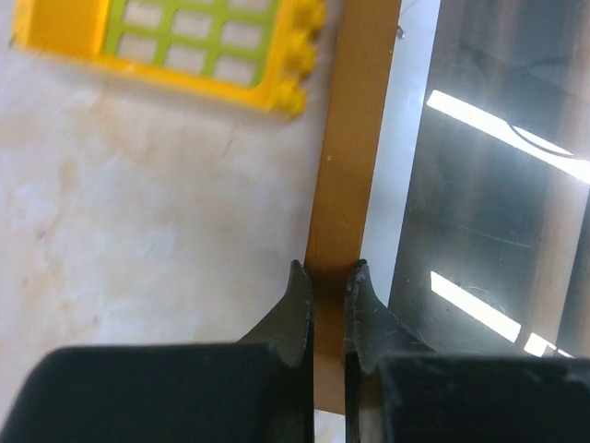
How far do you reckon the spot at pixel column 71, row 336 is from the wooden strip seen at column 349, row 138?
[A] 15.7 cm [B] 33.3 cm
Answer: A
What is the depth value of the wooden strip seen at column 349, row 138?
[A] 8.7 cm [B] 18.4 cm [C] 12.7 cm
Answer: C
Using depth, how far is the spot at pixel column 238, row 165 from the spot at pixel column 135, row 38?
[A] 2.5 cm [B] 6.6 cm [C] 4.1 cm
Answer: B
